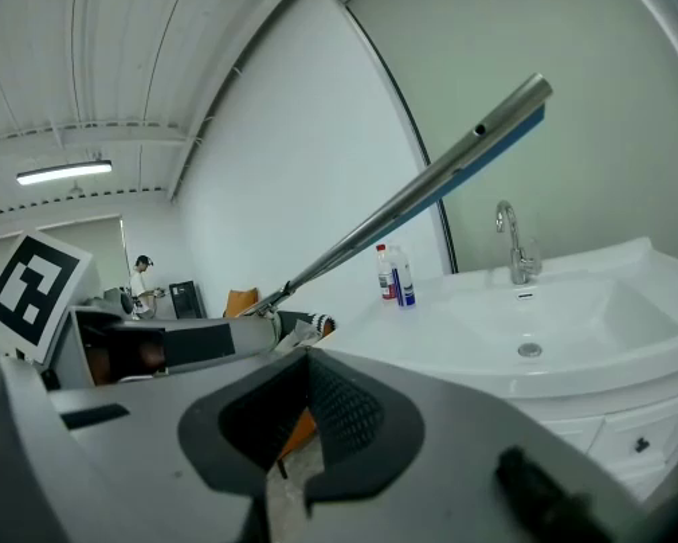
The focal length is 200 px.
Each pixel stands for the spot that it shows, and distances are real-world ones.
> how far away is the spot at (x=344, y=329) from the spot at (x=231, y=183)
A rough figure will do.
Estimated: 1684 mm.
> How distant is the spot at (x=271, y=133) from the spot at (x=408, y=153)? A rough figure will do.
Around 949 mm, point to point.
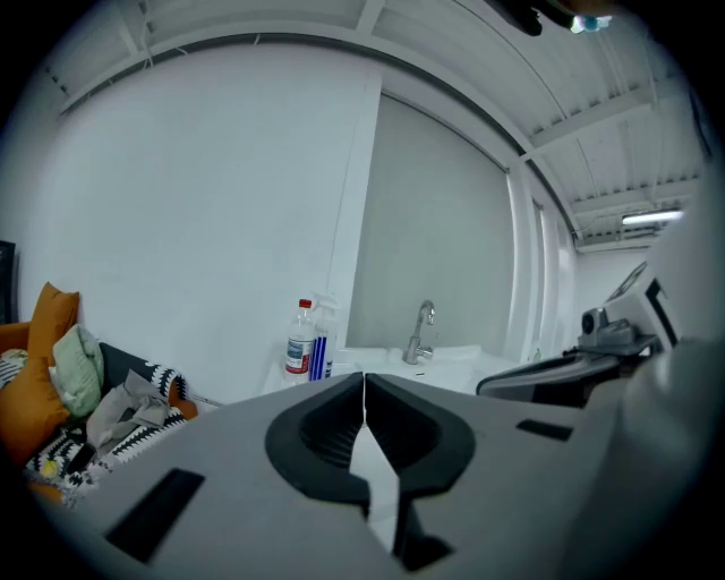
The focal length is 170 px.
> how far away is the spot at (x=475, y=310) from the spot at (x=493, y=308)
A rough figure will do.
Estimated: 268 mm.
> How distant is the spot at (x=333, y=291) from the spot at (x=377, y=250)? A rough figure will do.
Around 370 mm, point to point.
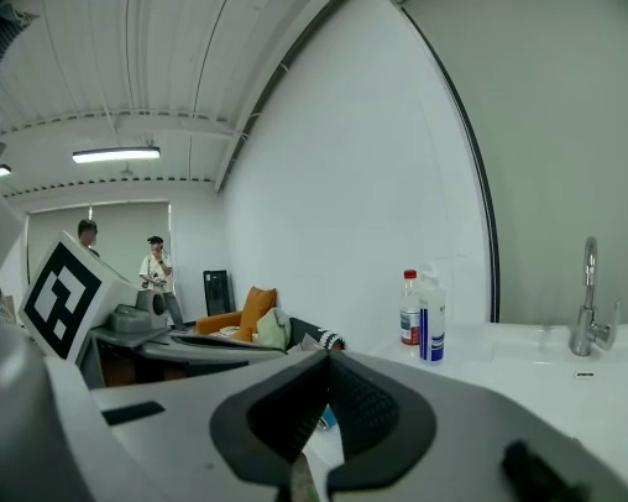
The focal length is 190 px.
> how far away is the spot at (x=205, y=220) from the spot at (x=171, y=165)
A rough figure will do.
Estimated: 1246 mm.
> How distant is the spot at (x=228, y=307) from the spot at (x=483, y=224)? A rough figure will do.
Around 3496 mm, point to point.
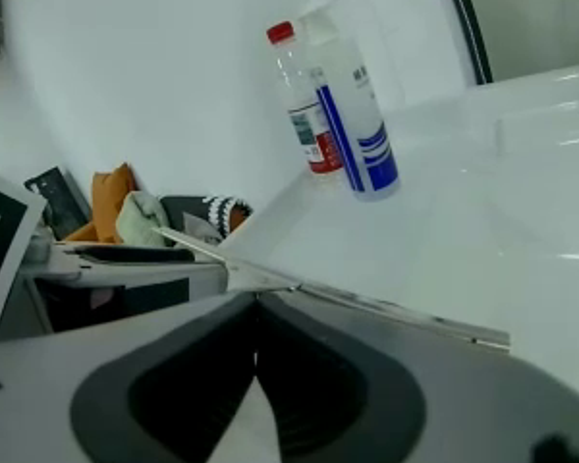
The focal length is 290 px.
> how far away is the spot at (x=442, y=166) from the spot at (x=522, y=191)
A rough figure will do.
Estimated: 104 mm.
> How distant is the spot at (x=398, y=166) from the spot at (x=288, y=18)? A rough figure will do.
Around 323 mm, point to point.
